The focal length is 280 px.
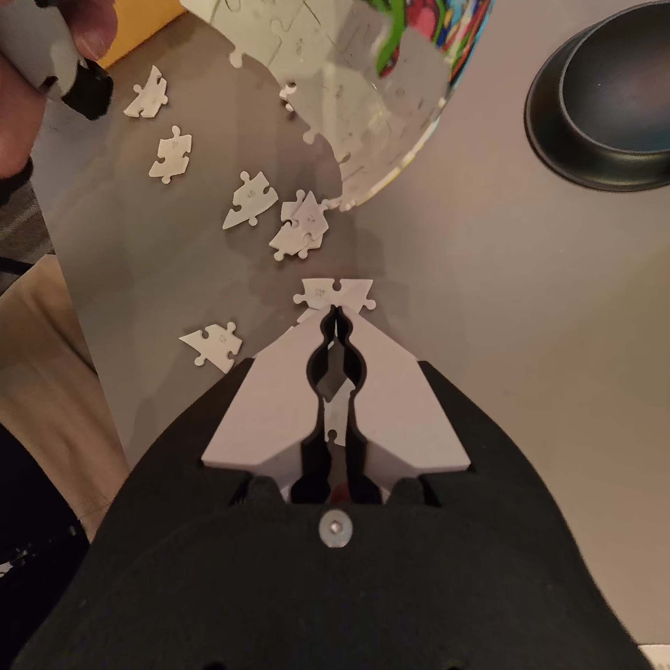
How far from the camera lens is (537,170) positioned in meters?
0.15

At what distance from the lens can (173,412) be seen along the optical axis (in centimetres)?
18.5

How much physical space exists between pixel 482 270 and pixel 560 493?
0.11m

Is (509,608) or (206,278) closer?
(509,608)

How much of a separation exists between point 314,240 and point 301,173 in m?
0.05

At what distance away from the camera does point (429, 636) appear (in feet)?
0.13

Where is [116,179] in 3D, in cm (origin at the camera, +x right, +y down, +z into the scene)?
(-16.6, -11.8, 21.3)

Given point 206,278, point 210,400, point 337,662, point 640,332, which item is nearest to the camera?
point 337,662

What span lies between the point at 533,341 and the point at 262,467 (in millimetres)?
141

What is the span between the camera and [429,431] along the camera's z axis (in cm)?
7.2

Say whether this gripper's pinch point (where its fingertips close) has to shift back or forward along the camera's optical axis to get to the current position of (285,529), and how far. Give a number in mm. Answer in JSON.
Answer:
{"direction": "back", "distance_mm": 103}

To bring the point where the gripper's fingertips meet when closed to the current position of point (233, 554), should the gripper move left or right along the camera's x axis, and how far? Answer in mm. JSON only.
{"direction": "left", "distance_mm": 17}

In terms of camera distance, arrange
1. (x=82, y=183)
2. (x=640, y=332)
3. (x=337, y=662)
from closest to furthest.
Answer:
(x=337, y=662)
(x=640, y=332)
(x=82, y=183)

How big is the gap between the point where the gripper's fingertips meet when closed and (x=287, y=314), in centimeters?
3.6

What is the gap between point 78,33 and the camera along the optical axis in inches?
5.07

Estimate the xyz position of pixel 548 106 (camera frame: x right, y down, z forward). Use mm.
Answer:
(106, -114, 140)

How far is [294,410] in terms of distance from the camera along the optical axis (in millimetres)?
77

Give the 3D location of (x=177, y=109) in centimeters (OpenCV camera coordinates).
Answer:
(-11.4, -16.4, 20.4)

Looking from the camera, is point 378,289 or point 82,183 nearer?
point 378,289

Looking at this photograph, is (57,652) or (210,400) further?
(210,400)

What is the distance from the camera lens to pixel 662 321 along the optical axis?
129 millimetres

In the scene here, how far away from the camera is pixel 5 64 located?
126 mm

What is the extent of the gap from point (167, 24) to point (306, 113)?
0.19 metres

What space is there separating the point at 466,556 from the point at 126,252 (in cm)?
25.4

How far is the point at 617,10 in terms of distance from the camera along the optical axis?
0.469ft

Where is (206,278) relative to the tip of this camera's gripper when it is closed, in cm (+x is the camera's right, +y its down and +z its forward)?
(-8.7, -2.3, 3.5)

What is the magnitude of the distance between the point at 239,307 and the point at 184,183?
10.1 cm
